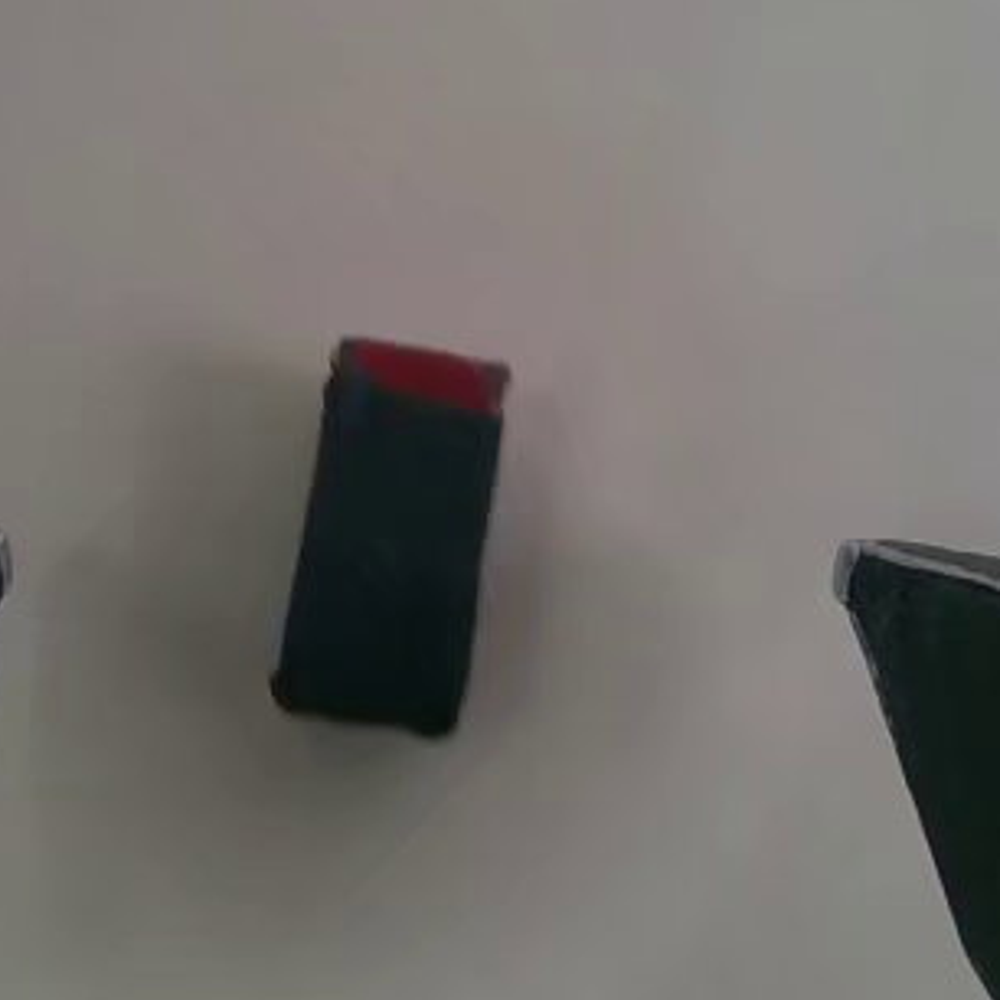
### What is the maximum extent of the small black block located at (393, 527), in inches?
about 1.3 in

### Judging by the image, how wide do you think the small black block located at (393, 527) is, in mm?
about 15 mm

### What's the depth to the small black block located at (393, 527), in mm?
about 107 mm

